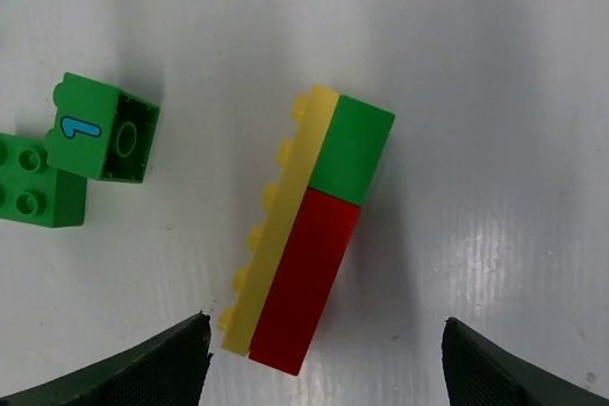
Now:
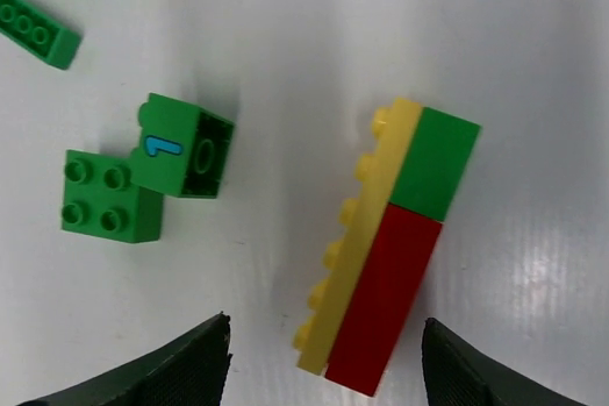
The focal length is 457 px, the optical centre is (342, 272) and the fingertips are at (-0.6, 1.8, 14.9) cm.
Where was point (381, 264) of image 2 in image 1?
[300, 247]
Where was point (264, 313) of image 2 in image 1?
[191, 298]
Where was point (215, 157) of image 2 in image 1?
[139, 141]
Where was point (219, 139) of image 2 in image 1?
[142, 122]
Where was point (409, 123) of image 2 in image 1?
[327, 110]
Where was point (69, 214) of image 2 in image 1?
out of view
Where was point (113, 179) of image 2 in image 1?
[29, 161]
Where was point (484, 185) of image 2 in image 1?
[403, 173]
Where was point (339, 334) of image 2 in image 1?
[262, 315]
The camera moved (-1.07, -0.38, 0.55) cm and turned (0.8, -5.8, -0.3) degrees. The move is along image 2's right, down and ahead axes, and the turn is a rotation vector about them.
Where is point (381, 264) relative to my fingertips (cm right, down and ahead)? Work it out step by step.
Match in image 1: (300, 247)
Lens distortion: small
Without the rotation = (300, 247) rotated by (-0.8, 5.8, 0.3) degrees = (347, 253)
Parallax in x = 347 - 381 = -34 px
Pixels from centre = 347 - 342 = 5 px
Depth = (focal length * move right - pixels from centre * move ahead) / parallax = (457 * (-1.07) - 5 * 0.55) / (-34) = (-488.99 - 2.75) / (-34) = -491.74 / (-34) = 14.5 cm
Right of the camera = (x - centre x) * depth / focal length = (381 - 342) * 14.5 / 457 = 1.2 cm
Down from the camera = (y - centre y) * depth / focal length = (264 - 272) * 14.5 / 457 = -0.3 cm
From the fingertips = (right, down, depth) - fingertips = (1.2, -0.3, 14.5) - (-0.6, 1.8, 14.9) = (1.8, -2.1, -0.4) cm
Would closing now pinch that exact spot? maybe
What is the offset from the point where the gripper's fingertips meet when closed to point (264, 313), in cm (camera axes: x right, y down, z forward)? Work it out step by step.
Match in image 1: (191, 298)
Lens distortion: small
Without the rotation = (191, 298) rotated by (-0.8, 5.8, 0.3) degrees = (241, 303)
Parallax in x = 241 - 264 = -23 px
Pixels from centre = 241 - 342 = -101 px
Depth = (focal length * move right - pixels from centre * move ahead) / parallax = (457 * (-1.07) - (-101) * 0.55) / (-23) = (-488.99 - (-55.55)) / (-23) = -433.44 / (-23) = 18.8 cm
Right of the camera = (x - centre x) * depth / focal length = (264 - 342) * 18.8 / 457 = -3.2 cm
Down from the camera = (y - centre y) * depth / focal length = (313 - 272) * 18.8 / 457 = 1.7 cm
From the fingertips = (right, down, depth) - fingertips = (-3.2, 1.7, 18.8) - (-0.6, 1.8, 14.9) = (-2.6, -0.1, 3.9) cm
Would closing now pinch that exact spot? no
